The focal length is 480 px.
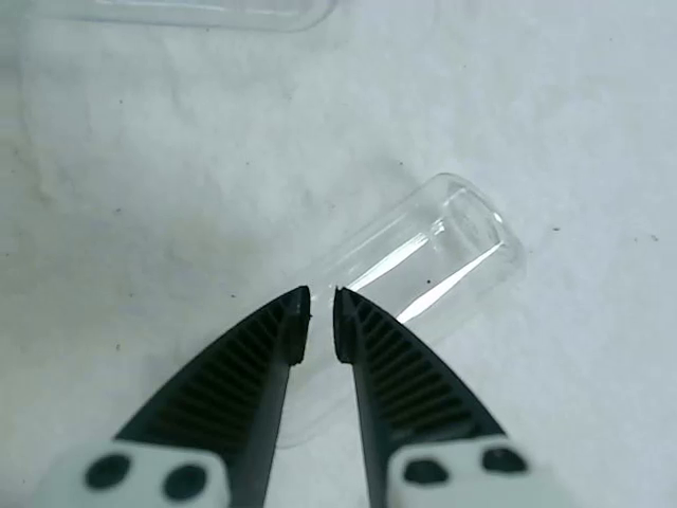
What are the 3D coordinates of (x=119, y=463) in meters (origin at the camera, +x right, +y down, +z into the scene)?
(-0.034, 0.034, 0.076)

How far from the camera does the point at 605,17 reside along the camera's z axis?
0.213 metres

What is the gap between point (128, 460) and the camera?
7.6 centimetres

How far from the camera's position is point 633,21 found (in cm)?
21.5

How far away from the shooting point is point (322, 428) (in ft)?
0.614

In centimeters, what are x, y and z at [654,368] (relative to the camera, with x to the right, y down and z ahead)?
(15.0, 5.7, 22.4)

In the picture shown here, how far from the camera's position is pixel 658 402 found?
8.84 inches

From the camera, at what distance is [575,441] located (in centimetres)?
21.7

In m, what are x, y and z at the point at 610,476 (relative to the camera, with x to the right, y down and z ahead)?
(0.127, 0.105, 0.220)

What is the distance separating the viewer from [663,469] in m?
0.225

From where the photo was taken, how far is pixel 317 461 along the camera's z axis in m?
0.186

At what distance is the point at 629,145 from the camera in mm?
218
